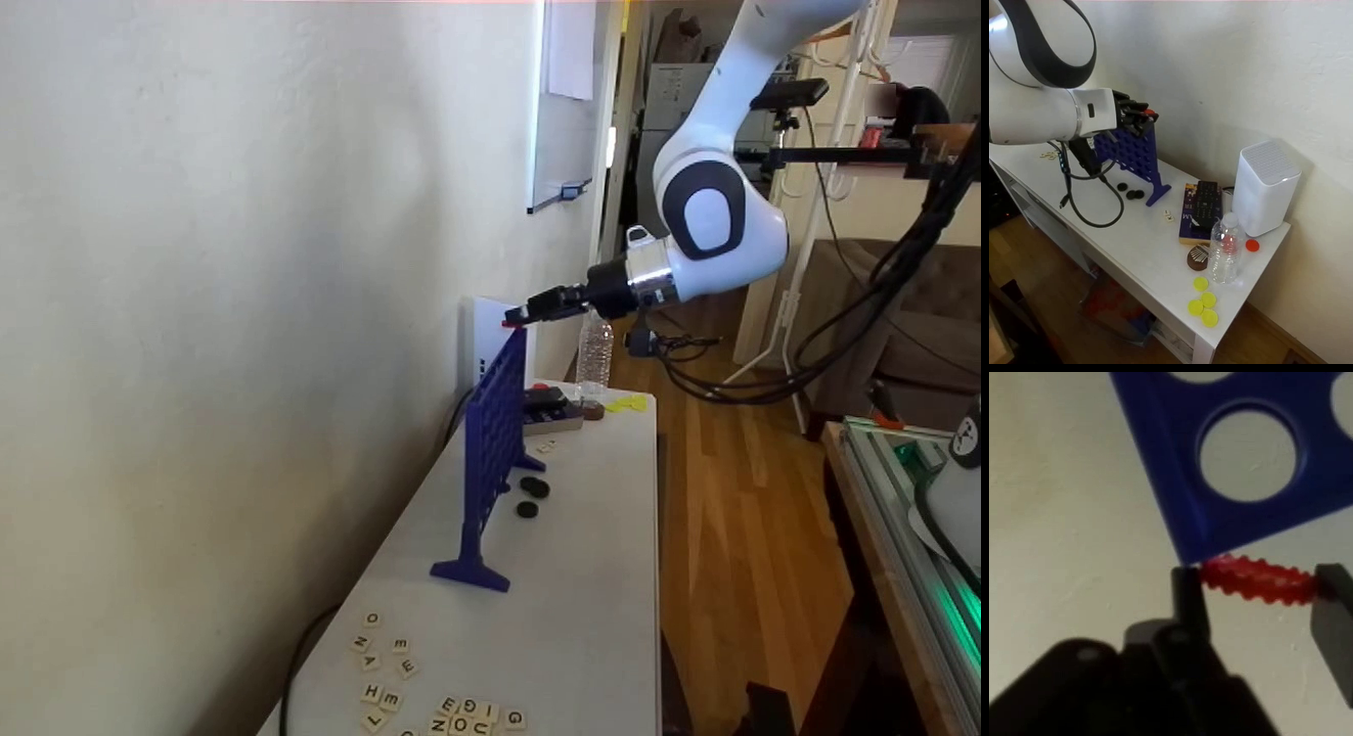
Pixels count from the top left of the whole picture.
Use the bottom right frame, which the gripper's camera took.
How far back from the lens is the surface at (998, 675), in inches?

Roughly 14.0 in from the viewpoint.

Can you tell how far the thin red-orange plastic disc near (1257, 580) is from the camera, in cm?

Its depth is about 16.0 cm.

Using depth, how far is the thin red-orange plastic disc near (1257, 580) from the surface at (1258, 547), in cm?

About 18.6 cm, straight-line.

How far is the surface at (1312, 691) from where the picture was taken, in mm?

About 341 mm from the camera.

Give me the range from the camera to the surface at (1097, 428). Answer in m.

It's 0.351 m away.

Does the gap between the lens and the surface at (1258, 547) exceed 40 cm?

nope

